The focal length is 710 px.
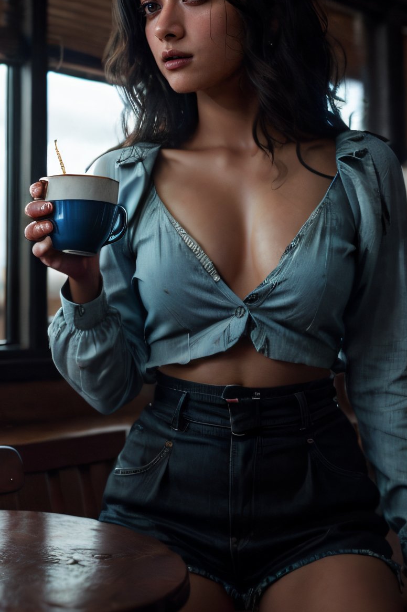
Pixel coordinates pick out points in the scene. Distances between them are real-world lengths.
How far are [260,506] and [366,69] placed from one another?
3.36 metres

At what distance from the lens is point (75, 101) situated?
2.67 metres

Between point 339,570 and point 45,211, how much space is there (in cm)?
66

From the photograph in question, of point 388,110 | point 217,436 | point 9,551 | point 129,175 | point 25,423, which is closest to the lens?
point 9,551

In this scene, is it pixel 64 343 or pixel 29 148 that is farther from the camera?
pixel 29 148

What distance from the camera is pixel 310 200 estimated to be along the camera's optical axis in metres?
1.26

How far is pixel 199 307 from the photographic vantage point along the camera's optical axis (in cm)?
118

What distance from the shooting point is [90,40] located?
2694 millimetres

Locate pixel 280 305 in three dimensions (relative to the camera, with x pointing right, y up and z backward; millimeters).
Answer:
(125, 1, -1148)

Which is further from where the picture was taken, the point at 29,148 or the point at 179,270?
the point at 29,148

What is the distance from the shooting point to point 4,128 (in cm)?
252

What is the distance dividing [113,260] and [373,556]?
657 mm

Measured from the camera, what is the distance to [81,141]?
268 centimetres

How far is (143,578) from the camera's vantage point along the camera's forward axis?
779 millimetres

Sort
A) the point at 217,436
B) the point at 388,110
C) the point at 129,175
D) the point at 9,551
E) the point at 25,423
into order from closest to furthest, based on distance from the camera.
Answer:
the point at 9,551 < the point at 217,436 < the point at 129,175 < the point at 25,423 < the point at 388,110

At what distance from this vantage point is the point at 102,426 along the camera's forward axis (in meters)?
2.45

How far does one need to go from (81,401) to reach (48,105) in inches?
42.9

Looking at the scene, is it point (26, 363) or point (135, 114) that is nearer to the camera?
point (135, 114)

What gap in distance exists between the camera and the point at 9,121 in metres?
2.52

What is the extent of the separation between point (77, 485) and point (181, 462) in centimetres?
127

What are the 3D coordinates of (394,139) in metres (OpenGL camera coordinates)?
(1.06, 0.93, -3.86)

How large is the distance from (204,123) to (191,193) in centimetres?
18

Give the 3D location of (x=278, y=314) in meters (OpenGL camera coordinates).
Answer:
(0.12, -0.01, -1.15)
